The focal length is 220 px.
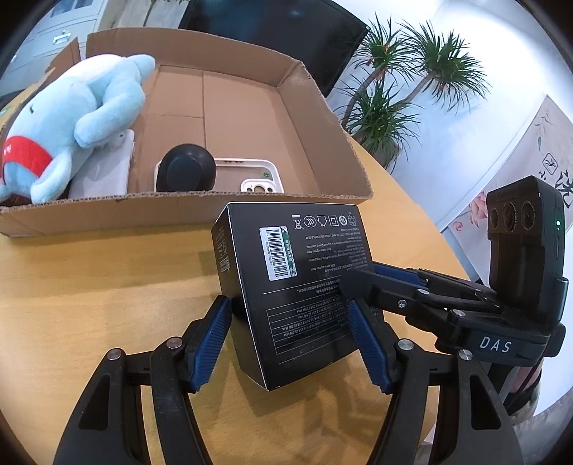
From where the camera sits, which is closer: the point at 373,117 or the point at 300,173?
the point at 300,173

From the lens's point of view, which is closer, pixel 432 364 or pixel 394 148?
pixel 432 364

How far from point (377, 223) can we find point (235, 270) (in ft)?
1.232

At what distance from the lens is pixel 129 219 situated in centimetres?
15.5

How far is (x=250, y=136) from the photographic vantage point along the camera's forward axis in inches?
12.27

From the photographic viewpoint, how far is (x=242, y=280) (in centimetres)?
10.6

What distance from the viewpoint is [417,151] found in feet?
5.287

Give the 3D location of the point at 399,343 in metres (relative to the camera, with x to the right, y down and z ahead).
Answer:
(0.043, 0.040, 0.071)

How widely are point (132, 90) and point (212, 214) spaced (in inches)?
5.77

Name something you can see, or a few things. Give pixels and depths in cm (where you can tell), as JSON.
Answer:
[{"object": "black rounded gadget", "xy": [186, 168], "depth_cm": 17.8}, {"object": "open cardboard carton", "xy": [322, 118], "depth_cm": 33.7}, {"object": "light blue plush toy", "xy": [79, 121]}, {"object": "white flat case", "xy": [107, 168], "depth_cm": 15.3}, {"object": "white phone case", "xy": [258, 175], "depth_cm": 27.9}, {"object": "round wooden table", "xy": [90, 286]}]

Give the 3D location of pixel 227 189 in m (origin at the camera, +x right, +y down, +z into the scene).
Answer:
(-0.068, -0.059, 0.249)

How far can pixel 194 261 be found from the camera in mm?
198

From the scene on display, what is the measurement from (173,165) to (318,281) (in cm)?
15.8

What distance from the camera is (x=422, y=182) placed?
167.3 cm

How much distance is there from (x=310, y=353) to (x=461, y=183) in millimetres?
2093

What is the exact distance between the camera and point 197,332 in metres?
0.082

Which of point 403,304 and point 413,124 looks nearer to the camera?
point 403,304

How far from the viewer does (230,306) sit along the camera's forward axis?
0.380 ft
